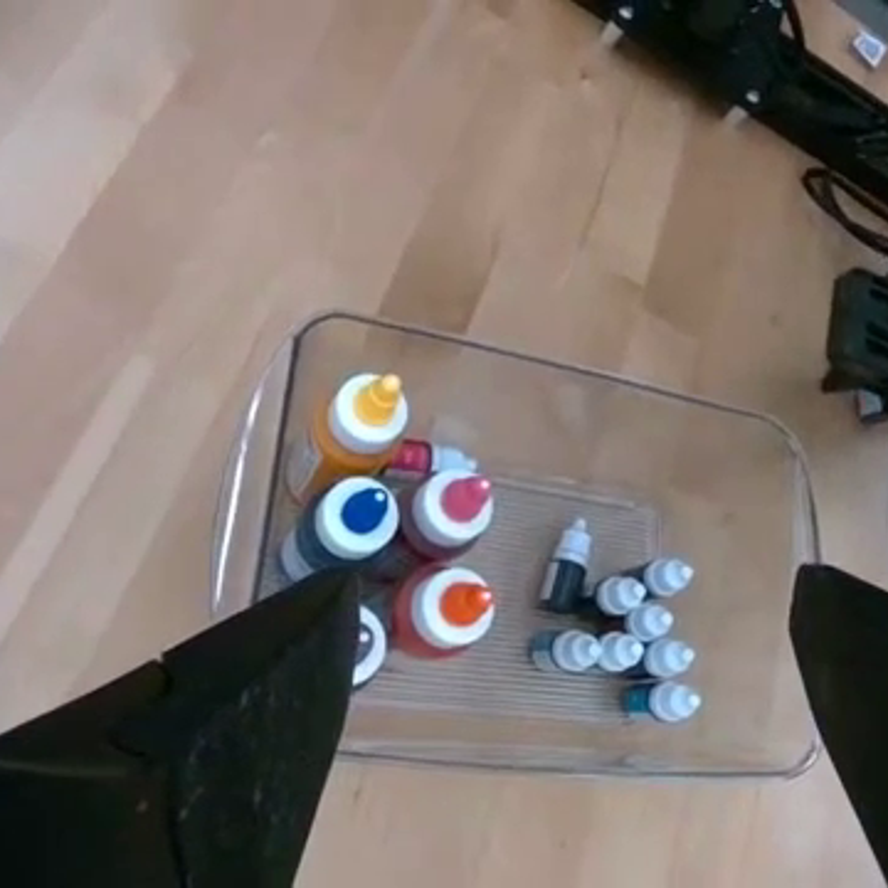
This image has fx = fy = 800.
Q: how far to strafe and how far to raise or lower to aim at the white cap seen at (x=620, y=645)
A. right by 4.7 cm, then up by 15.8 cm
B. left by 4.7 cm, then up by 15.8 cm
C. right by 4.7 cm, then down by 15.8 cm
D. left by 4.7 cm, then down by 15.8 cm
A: C. right by 4.7 cm, then down by 15.8 cm
